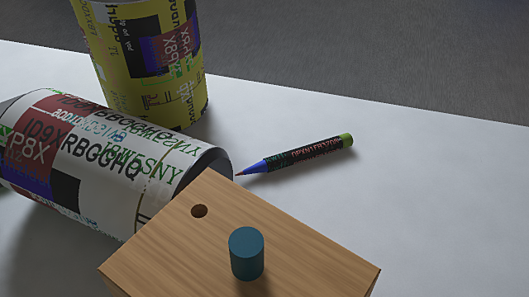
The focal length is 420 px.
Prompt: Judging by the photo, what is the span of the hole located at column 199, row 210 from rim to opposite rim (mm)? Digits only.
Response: 7

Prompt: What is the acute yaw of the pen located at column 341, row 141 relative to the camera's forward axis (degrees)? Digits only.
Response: 67

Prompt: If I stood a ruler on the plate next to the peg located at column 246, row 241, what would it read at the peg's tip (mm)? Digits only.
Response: 16

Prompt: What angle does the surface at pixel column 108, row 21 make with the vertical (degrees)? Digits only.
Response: 0

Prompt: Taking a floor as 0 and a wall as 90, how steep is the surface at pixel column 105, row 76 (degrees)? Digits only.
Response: 89

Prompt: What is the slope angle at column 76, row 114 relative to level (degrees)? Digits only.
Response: 8

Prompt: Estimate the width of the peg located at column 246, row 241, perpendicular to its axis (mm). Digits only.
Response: 12

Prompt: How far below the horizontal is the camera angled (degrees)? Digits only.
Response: 47

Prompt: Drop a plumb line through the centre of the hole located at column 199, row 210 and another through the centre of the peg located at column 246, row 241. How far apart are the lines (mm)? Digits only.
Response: 30

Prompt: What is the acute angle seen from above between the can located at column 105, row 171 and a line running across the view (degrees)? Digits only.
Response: 26

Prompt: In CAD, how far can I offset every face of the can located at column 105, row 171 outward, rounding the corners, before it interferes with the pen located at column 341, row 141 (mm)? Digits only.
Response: 21

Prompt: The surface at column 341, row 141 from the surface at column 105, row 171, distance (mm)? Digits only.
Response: 157

